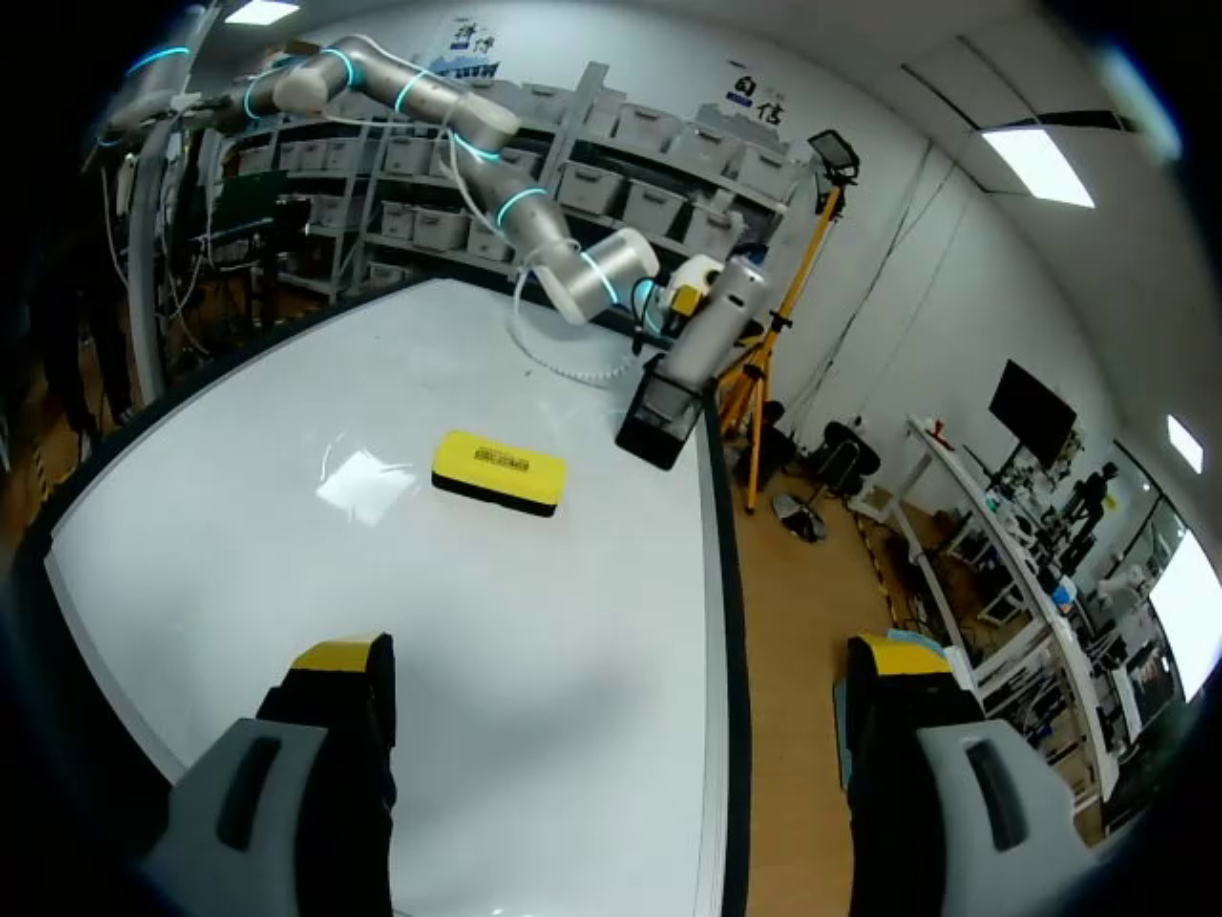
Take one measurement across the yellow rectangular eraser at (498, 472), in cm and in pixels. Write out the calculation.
Real size ≈ 4.8 cm
Endpoints: (491, 501), (506, 446)
Size in the image = √((506 − 491)² + (501 − 446)²) = 57 px
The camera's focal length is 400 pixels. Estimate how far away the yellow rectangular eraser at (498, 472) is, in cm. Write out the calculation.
Depth = focal length × real size / size in the image = 400 × 4.8 / 57 = 33.7 cm
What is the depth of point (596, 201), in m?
1.623
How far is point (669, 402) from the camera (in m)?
0.411
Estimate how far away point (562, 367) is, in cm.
56.7
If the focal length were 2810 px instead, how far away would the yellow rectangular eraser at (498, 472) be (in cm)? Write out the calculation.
Depth = focal length × real size / size in the image = 2810 × 4.8 / 57 = 236.6 cm
